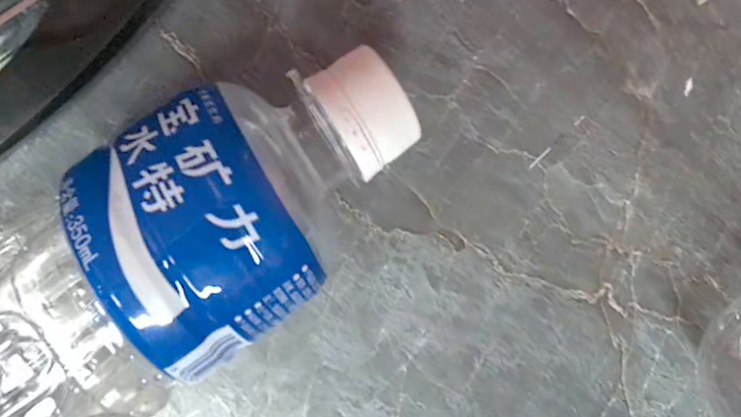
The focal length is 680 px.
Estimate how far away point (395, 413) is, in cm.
23.5
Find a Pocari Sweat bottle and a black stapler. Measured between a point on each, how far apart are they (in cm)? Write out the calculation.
Pocari Sweat bottle: at (109, 297), depth ≈ 15.5 cm
Black stapler: at (1, 31), depth ≈ 18.2 cm
Gap in the image plane ≈ 7.1 cm
Depth gap = 18.2 - 15.5 = 2.7 cm
Distance = sqrt(gap in the image plane^2 + depth gap^2) = sqrt(7.1^2 + 2.7^2) = 7.6 cm
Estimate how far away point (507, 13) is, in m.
0.226
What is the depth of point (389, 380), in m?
0.234
